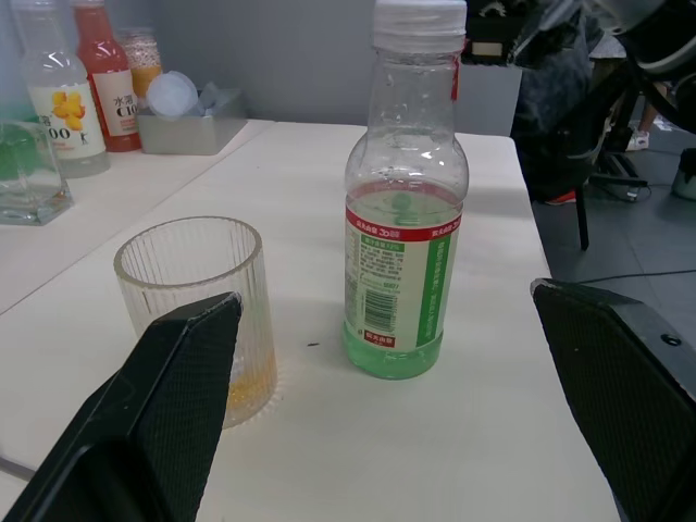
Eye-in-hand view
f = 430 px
how far away is the spot at (24, 452) from the camera in this shot 21.6 centimeters
For my depth test, please say which of the spot at (504, 275) and the spot at (570, 361) is the farther object. The spot at (504, 275)
If you stretched a string from the spot at (570, 361) straight to the spot at (57, 177), how long would it be? 48.3 centimeters
From where this photo was taken, how far away is the spot at (57, 177)? 42.0 centimeters
Find the distance between the spot at (198, 344) and the camera. 7.6 centimeters
How far away from the viewer does the spot at (363, 440) sit? 22.1 centimeters
Compute the depth of the spot at (619, 303) in camera coordinates. 7.6 centimeters
